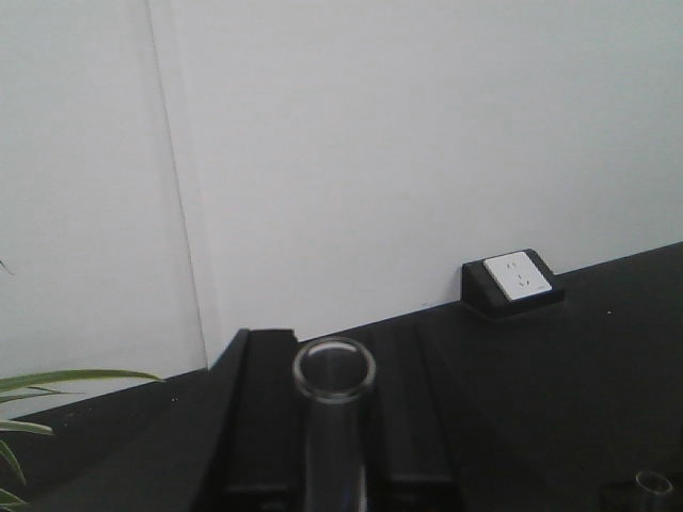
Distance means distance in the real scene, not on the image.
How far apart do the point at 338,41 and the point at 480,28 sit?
9.42 inches

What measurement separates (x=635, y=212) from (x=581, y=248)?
14.7 cm

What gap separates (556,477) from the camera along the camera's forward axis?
546mm

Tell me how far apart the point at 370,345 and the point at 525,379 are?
2.192 feet

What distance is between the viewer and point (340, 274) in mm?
821

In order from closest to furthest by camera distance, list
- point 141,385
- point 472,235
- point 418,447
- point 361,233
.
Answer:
point 418,447 → point 141,385 → point 361,233 → point 472,235

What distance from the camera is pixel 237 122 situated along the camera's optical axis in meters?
0.693

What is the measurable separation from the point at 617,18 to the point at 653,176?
1.081ft

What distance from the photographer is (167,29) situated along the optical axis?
0.631m

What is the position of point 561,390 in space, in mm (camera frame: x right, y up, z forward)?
(294, -202, 675)

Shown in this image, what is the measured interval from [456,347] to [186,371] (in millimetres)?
398

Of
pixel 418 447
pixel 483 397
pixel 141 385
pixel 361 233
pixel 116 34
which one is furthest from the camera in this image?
pixel 361 233

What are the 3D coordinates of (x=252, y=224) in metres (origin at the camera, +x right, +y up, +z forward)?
(-0.111, 0.012, 0.739)

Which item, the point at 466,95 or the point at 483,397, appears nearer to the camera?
the point at 483,397

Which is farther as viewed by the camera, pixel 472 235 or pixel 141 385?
pixel 472 235

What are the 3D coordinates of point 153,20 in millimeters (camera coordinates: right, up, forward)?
(-210, 250, 623)

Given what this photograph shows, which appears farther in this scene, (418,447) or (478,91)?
(478,91)

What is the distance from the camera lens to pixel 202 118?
0.674m

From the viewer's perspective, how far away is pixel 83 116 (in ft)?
2.030

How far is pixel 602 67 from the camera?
924 mm

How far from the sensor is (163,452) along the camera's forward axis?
75 mm

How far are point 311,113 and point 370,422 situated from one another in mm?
674

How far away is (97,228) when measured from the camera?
65.7cm
